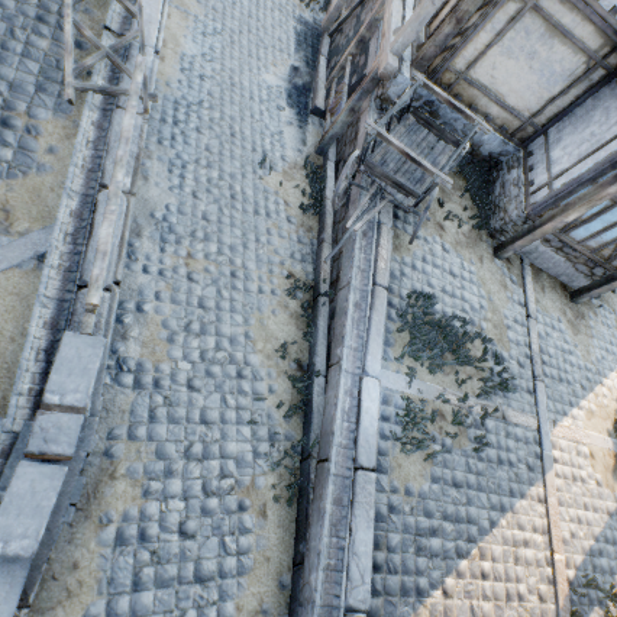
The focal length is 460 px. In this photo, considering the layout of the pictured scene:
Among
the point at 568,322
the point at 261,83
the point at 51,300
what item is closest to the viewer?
the point at 51,300

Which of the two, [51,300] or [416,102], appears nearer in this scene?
[51,300]

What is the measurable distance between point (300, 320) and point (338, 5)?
36.3ft

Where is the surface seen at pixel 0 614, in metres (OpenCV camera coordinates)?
(-2.68, 2.70, 4.67)

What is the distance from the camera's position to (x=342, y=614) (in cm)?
590

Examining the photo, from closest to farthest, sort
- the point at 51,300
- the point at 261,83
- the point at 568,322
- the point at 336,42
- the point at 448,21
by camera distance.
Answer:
the point at 51,300
the point at 448,21
the point at 568,322
the point at 261,83
the point at 336,42

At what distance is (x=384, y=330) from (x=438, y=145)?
412 cm

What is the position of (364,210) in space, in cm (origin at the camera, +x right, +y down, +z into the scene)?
(105, -179, 829)

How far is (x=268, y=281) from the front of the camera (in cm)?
914

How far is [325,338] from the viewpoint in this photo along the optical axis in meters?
8.63

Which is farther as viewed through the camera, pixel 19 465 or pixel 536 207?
pixel 536 207

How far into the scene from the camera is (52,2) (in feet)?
24.0

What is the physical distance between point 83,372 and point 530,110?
385 inches

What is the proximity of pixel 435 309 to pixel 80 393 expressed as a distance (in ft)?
19.3

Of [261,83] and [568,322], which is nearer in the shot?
[568,322]

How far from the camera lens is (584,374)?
9935 millimetres

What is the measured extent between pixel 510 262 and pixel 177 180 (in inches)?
292

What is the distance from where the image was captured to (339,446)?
6723 millimetres

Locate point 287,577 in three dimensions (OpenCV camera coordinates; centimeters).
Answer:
(-24, 365, 662)

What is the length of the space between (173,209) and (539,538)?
348 inches

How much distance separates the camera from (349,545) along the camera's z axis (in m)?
6.20

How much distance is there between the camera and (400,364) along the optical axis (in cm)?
775

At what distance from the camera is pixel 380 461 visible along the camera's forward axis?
6954 millimetres
